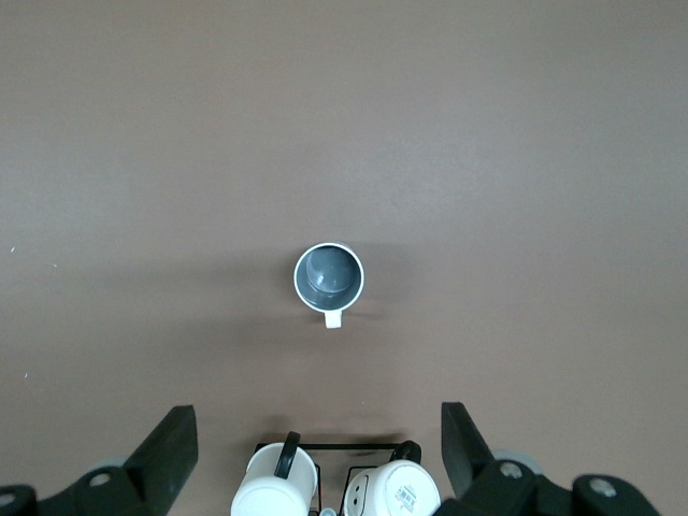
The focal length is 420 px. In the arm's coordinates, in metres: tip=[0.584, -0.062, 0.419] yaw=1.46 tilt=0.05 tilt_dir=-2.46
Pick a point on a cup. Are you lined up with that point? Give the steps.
Cup: at (330, 275)
Spot straight below the gripper: (345, 277)
Error right in the image ≈ -0.021 m
Error up in the image ≈ 0.003 m
Image right, in the arm's axes = (cos(yaw), sin(yaw)) = (cos(1.46), sin(1.46)) = (0.111, 0.994)
Image up, in the arm's axes = (-sin(yaw), cos(yaw)) = (-0.994, 0.111)
Move = error right · image right + error up · image up = -0.021 · (0.111, 0.994) + 0.003 · (-0.994, 0.111) = (-0.005, -0.021) m
Target = tip + move = (0.584, -0.062) + (-0.005, -0.021) = (0.579, -0.083) m
Length of the move = √((-0.005)² + (-0.021)²) = 0.022 m
Lined up (within 0.02 m)? 0.022 ≥ 0.02, so no
